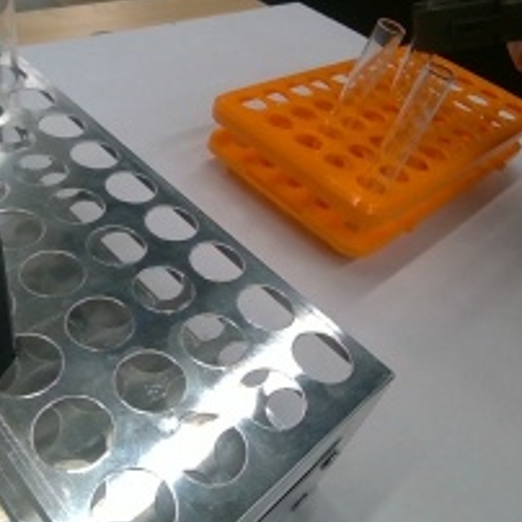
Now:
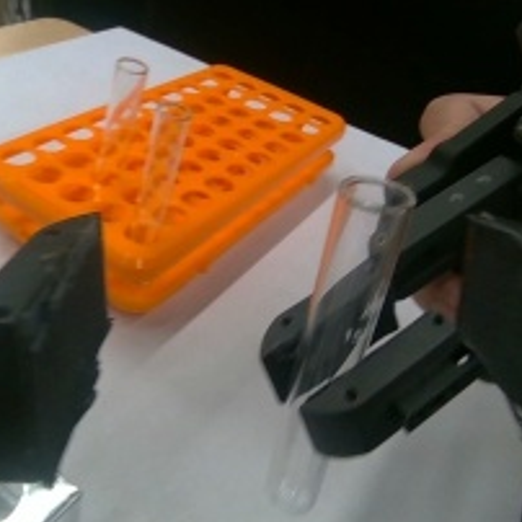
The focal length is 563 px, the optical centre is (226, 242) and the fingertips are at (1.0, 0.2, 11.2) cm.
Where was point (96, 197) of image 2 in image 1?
[324, 147]
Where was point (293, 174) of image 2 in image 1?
[488, 156]
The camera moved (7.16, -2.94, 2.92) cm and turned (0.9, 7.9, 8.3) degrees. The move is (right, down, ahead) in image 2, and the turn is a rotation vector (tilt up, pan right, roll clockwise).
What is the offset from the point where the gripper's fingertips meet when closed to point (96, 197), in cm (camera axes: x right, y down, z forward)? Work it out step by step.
In image 1: (324, 147)
Lens distortion: small
Without the rotation = (324, 147) rotated by (-0.9, -7.9, -8.3) degrees = (232, 150)
Disparity in x = 232 - 96 = 136 px
Pixels from centre = 232 - 226 = 6 px
Depth = (focal length * move right - pixels from centre * move ahead) / disparity = (563 * 7.16 - 6 * 2.92) / 136 = (4031.08 - 17.52) / 136 = 4013.56 / 136 = 29.5 cm
Right of the camera = (x - centre x) * depth / focal length = (96 - 226) * 29.5 / 563 = -6.8 cm
Down from the camera = (y - centre y) * depth / focal length = (197 - 242) * 29.5 / 563 = -2.4 cm
From the fingertips = (right, down, depth) - fingertips = (-6.8, -2.4, 29.5) - (1.0, 0.2, 11.2) = (-7.8, -2.6, 18.3) cm
If I closed now, would that point be between the fingertips? no
